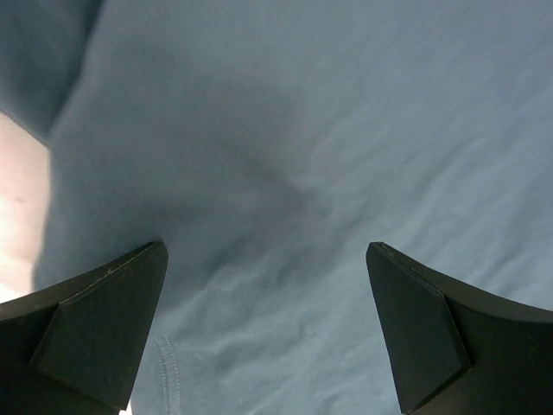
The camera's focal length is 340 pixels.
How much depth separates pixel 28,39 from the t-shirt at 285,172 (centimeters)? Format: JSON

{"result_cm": 5}

